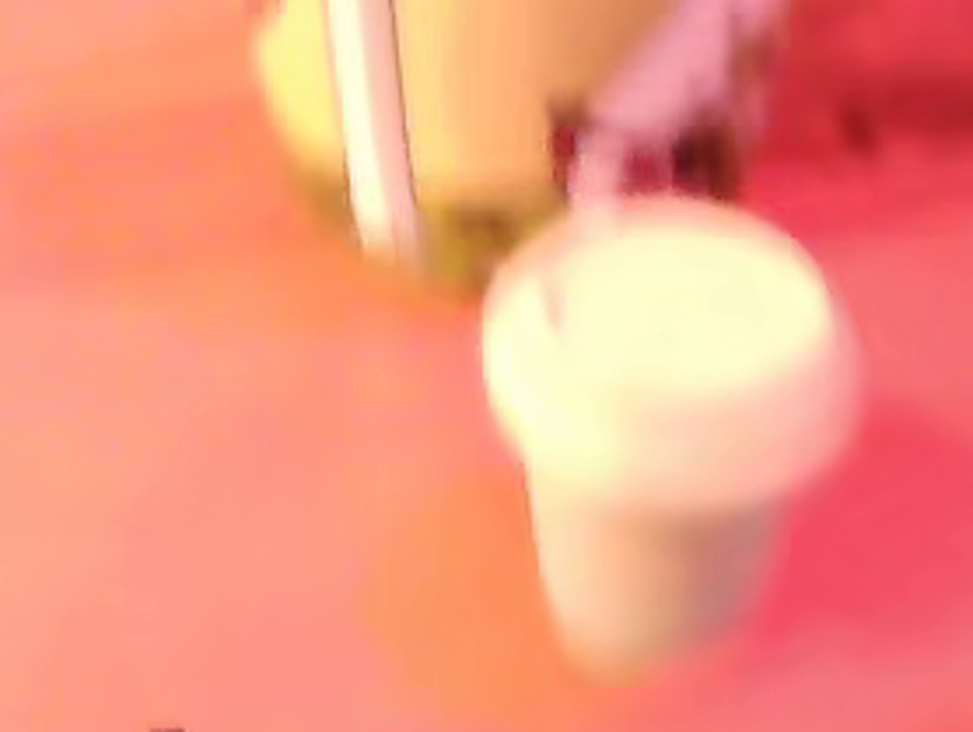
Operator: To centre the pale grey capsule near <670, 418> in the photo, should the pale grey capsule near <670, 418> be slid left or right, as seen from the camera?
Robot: left
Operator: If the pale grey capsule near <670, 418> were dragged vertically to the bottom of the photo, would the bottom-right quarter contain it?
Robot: yes
